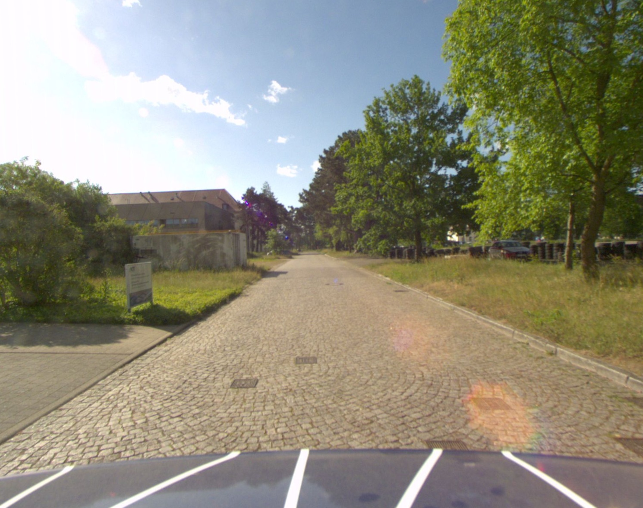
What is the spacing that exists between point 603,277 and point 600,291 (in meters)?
0.59

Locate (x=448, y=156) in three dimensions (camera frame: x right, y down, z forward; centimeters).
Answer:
(744, -580, 2358)

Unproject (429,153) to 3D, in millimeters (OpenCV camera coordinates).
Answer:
(6003, -5649, 22431)

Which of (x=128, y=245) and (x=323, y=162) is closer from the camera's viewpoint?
(x=128, y=245)

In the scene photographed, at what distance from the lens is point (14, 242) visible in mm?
8863

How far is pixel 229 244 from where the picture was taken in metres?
22.9

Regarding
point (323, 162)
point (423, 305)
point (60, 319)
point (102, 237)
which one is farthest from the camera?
point (323, 162)

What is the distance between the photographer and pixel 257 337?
7605 mm

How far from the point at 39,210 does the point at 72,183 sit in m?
18.1

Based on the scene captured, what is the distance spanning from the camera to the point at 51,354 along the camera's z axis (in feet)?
20.8

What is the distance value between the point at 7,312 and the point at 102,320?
2.90 meters

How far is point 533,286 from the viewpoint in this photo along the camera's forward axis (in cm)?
1077

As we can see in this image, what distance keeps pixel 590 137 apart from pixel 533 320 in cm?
695

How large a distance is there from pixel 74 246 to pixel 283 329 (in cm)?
635

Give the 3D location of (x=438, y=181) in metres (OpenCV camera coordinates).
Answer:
(6.75, -4.24, 23.26)

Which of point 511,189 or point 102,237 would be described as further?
point 102,237

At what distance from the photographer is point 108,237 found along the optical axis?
21.2 meters

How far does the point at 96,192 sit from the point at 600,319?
2969 centimetres

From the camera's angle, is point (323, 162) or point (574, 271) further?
point (323, 162)

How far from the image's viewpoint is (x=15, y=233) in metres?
9.21

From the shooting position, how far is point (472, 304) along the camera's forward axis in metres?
9.49

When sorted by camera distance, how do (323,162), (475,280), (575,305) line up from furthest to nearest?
(323,162) → (475,280) → (575,305)

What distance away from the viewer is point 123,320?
27.4 ft
